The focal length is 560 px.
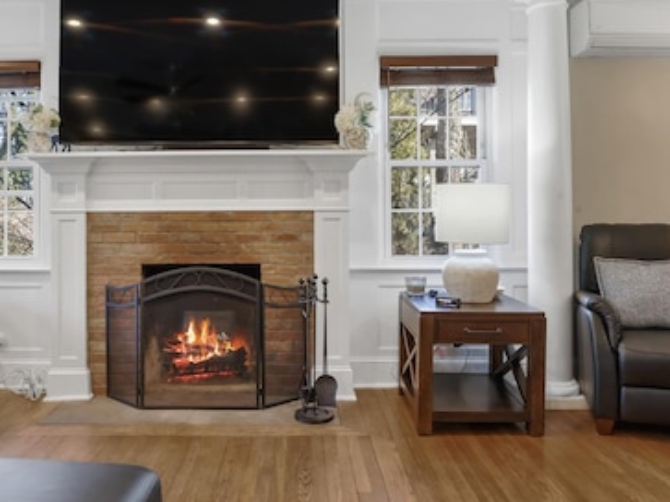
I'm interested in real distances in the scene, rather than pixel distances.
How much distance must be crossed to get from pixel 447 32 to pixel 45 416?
327 cm

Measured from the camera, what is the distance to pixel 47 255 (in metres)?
3.52

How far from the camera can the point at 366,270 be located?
11.8 feet

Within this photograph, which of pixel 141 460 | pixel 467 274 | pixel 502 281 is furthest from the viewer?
pixel 502 281

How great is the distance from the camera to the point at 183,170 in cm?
331

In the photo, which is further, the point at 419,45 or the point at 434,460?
the point at 419,45

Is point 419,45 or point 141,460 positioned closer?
point 141,460

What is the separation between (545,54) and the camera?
328 centimetres

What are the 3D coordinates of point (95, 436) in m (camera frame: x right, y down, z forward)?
(-1.21, 0.92, 2.83)

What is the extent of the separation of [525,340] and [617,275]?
728mm

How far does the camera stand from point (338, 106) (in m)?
3.40

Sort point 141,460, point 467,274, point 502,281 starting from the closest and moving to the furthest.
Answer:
1. point 141,460
2. point 467,274
3. point 502,281

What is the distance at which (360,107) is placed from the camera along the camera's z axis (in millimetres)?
3270

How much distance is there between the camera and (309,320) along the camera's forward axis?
3.35 meters

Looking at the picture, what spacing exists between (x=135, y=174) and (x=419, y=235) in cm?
183

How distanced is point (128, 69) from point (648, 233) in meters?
3.24

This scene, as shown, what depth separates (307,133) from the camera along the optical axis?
335 centimetres

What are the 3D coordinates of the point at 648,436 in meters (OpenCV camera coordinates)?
(1.54, 0.91, 2.97)

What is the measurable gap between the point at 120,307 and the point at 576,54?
10.5ft

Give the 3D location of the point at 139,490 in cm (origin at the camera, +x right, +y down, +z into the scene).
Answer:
(-46, 56, 134)

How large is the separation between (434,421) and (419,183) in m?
1.49

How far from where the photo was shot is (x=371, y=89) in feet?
11.5

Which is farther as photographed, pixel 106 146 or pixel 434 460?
pixel 106 146
